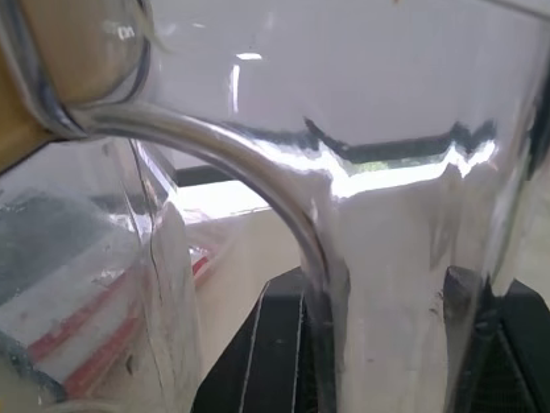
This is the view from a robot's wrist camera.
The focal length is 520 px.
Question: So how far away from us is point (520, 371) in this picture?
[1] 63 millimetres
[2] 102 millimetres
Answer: 1

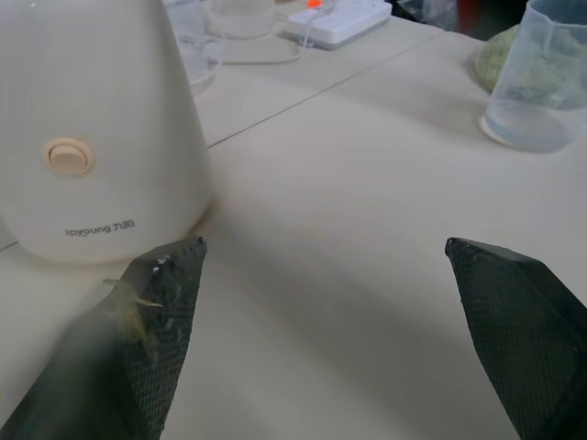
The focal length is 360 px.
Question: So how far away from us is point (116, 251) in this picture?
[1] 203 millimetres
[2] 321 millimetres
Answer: 1

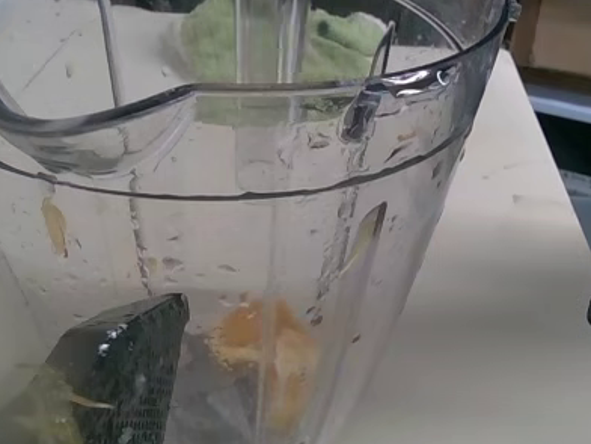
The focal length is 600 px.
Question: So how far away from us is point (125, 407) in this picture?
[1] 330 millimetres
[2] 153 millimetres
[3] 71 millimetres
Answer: 3

